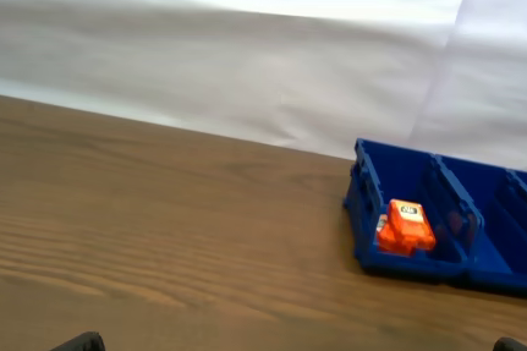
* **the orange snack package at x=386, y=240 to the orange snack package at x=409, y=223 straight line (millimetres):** 33
